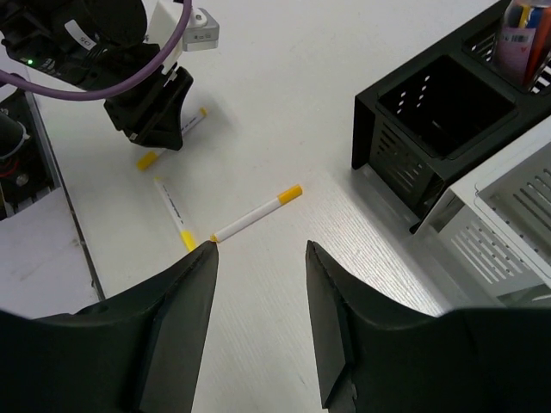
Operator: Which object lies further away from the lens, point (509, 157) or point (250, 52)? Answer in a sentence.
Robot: The more distant is point (250, 52).
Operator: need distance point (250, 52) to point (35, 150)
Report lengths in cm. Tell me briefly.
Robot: Approximately 36.0 centimetres.
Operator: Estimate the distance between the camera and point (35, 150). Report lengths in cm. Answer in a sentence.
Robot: I'd say 50.8 centimetres.
